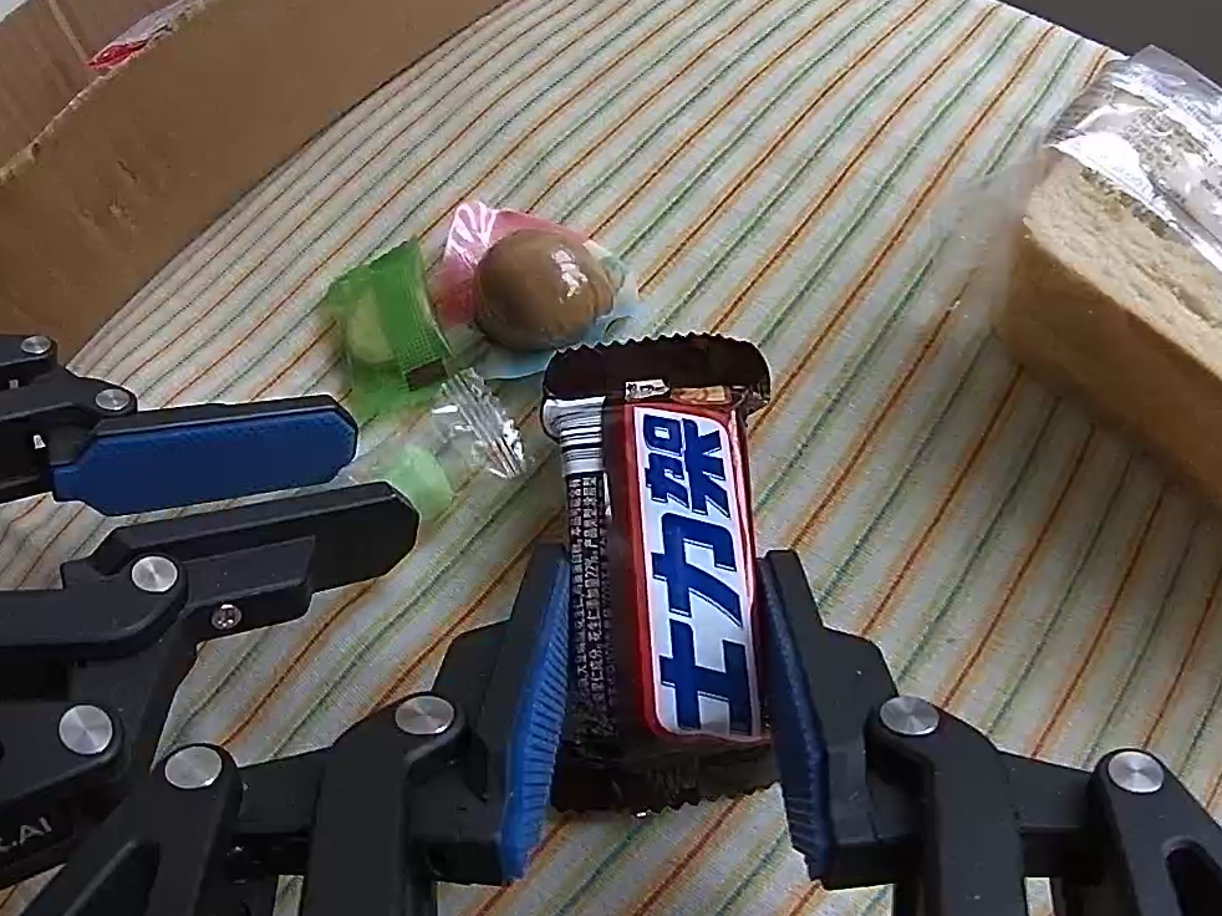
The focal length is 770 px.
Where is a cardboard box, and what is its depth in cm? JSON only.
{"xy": [31, 188], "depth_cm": 13.4}
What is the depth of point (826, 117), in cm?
18.5
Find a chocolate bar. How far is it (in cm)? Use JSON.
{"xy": [667, 722], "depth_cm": 9.9}
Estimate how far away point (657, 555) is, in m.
0.111
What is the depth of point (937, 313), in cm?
15.1
